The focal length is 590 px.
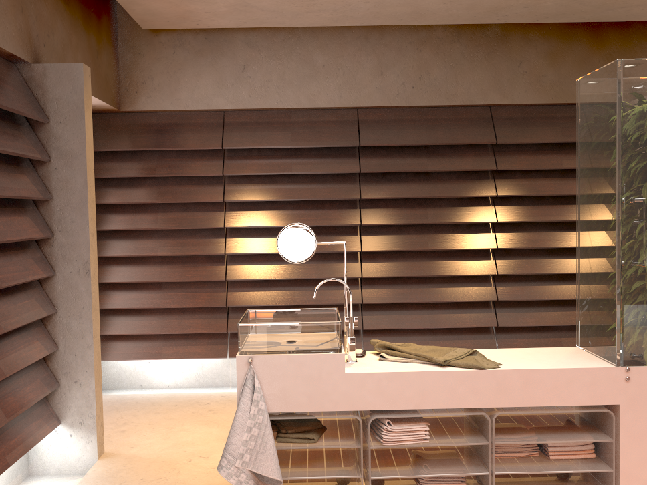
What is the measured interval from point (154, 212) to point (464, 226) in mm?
2263

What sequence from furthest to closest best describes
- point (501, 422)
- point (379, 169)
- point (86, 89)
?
point (379, 169)
point (86, 89)
point (501, 422)

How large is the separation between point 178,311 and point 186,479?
1.74 m

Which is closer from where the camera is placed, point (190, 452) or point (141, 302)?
point (190, 452)

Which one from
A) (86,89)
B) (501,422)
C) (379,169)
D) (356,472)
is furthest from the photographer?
(379,169)

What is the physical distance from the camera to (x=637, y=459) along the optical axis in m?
2.38

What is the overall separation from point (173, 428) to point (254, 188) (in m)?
1.73

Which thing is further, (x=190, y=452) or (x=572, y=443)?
(x=190, y=452)

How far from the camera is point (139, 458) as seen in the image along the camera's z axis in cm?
303

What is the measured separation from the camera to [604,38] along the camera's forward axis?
431 centimetres

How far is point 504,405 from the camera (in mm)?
2354

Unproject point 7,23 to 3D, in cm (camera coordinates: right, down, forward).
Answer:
(-144, -100, 267)

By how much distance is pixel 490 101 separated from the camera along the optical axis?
4.31 metres

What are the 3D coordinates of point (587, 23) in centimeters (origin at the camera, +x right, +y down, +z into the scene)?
(191, -158, 430)

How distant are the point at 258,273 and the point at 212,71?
1498mm

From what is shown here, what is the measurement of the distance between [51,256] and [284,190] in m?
1.76

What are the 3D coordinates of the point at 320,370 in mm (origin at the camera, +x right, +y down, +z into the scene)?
(-12, 503, 2331)

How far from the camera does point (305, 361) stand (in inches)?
91.6

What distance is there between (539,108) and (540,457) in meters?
2.76

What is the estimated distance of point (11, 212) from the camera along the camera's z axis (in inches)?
105

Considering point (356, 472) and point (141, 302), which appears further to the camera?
point (141, 302)

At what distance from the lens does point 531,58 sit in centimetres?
430

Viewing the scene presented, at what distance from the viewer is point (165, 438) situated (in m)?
3.29
